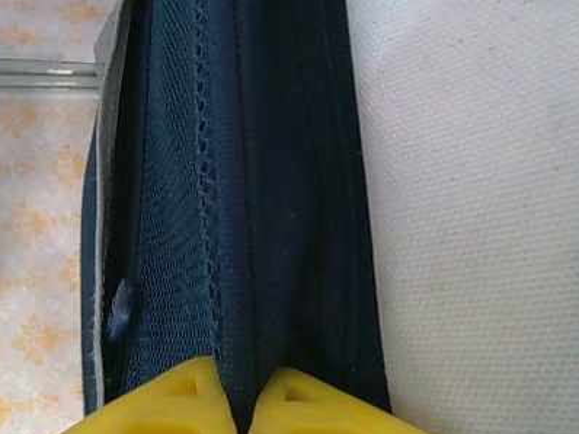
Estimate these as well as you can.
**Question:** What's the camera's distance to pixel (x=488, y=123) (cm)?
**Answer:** 8.1 cm.

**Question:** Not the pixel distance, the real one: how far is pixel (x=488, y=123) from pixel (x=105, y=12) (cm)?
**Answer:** 62.2 cm.

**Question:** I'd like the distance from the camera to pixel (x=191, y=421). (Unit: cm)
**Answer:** 7.2 cm.

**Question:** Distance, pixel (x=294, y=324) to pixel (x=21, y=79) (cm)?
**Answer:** 71.6 cm.

